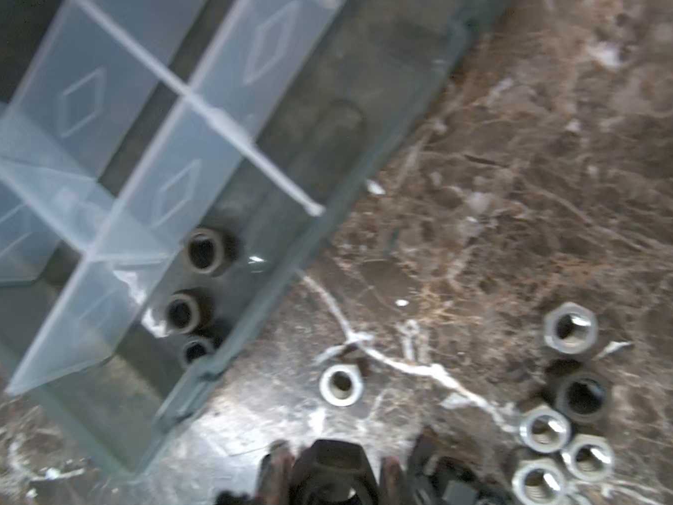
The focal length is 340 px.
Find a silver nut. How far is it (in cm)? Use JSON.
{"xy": [570, 322], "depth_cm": 16.4}
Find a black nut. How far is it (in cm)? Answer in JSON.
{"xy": [333, 501], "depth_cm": 9.0}
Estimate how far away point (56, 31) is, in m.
0.13
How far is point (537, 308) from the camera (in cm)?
16.7
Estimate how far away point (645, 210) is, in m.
0.16
